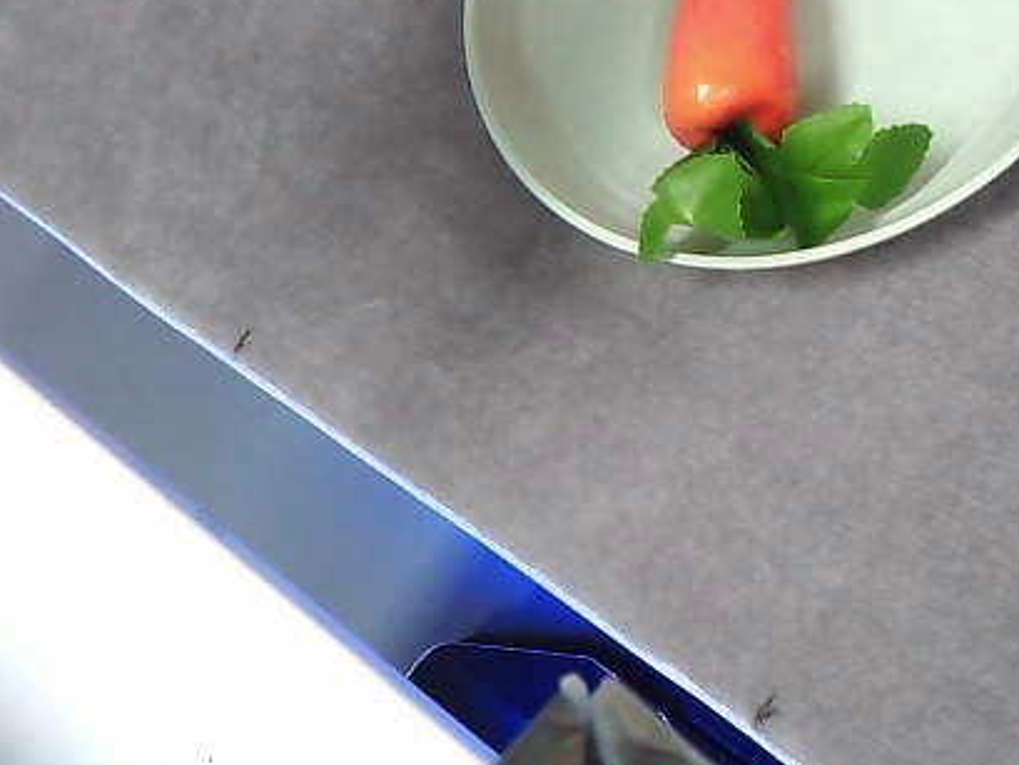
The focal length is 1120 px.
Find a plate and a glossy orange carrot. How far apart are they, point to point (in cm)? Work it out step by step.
Plate: at (962, 18), depth ≈ 33.6 cm
Glossy orange carrot: at (731, 56), depth ≈ 31.4 cm
Offset in the image plane ≈ 7.4 cm
Depth offset = 33.6 - 31.4 = 2.2 cm
Straight-line distance = √(offset in the image plane² + depth offset²) = √(7.4² + 2.2²) = 7.7 cm
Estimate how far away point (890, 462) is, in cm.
31.6
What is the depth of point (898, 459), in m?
0.316
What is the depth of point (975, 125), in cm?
32.4
